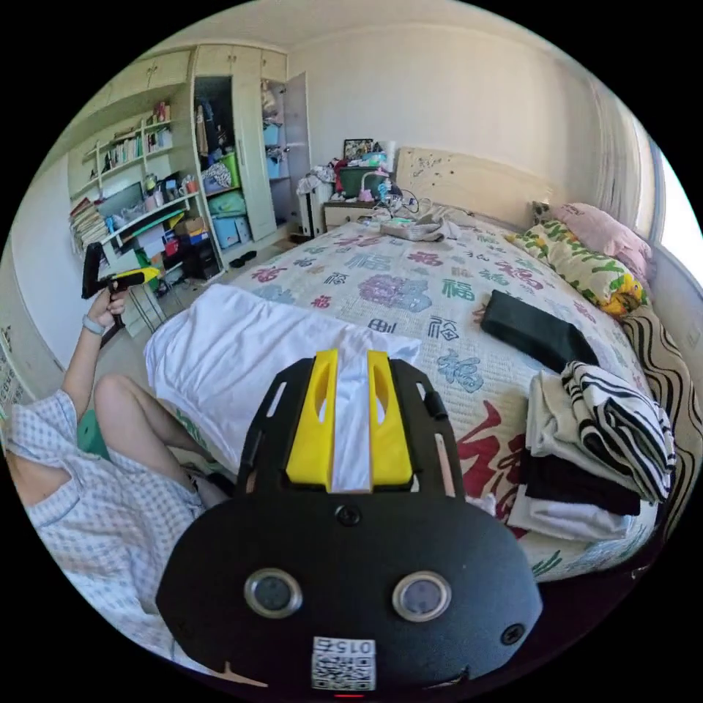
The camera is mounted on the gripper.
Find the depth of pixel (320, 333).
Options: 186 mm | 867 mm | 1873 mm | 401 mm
401 mm
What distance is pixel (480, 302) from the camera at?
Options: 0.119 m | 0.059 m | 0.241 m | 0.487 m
0.487 m
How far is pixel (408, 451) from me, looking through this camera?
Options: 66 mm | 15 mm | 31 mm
66 mm
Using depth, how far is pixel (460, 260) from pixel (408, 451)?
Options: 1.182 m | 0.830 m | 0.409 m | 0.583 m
0.830 m
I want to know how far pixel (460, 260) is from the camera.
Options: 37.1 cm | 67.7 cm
67.7 cm
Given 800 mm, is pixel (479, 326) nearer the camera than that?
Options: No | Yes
Yes
